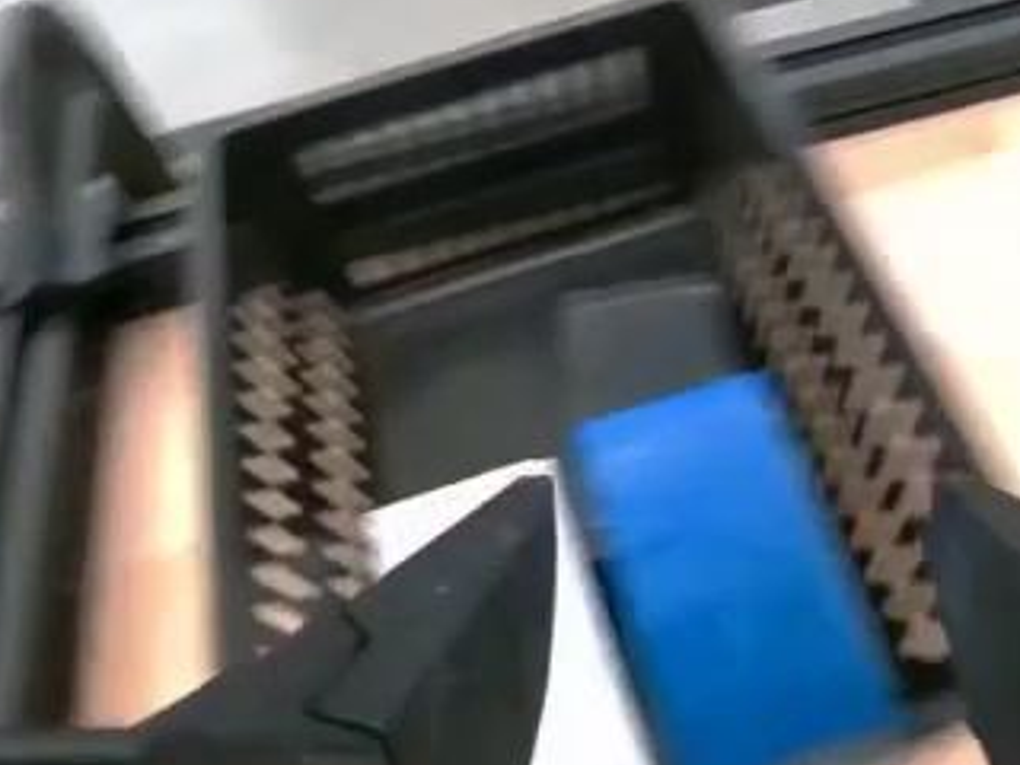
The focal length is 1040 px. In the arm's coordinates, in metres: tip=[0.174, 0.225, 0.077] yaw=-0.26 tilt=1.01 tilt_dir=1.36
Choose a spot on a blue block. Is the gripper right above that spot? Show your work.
Blue block: pixel (715, 575)
Going straight down, the gripper lands at: (740, 672)
Error right in the image ~ -0.003 m
Error up in the image ~ 0.015 m
Image right, in the arm's axes = (cos(yaw), sin(yaw)) = (cos(-0.26), sin(-0.26)) = (0.966, -0.257)
Image up, in the arm's axes = (-sin(yaw), cos(yaw)) = (0.257, 0.966)
Move = error right * image right + error up * image up = -0.003 * (0.966, -0.257) + 0.015 * (0.257, 0.966) = (0.001, 0.015) m
Target = tip + move = (0.174, 0.225) + (0.001, 0.015) = (0.175, 0.240) m
Distance to move = sqrt(0.001**2 + 0.015**2) = 0.015 m
Lined up (within 0.02 m)? 0.015 < 0.02, so yes
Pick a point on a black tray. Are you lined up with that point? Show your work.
Black tray: pixel (476, 97)
Going straight down, the gripper lands at: (740, 672)
Error right in the image ~ -0.050 m
Error up in the image ~ 0.126 m
Image right, in the arm's axes = (cos(yaw), sin(yaw)) = (cos(-0.26), sin(-0.26)) = (0.966, -0.257)
Image up, in the arm's axes = (-sin(yaw), cos(yaw)) = (0.257, 0.966)
Move = error right * image right + error up * image up = -0.050 * (0.966, -0.257) + 0.126 * (0.257, 0.966) = (-0.016, 0.135) m
Target = tip + move = (0.174, 0.225) + (-0.016, 0.135) = (0.158, 0.360) m
Distance to move = sqrt((-0.016)**2 + 0.135**2) = 0.136 m
Lined up (within 0.02 m)? 0.136 >= 0.02, so no
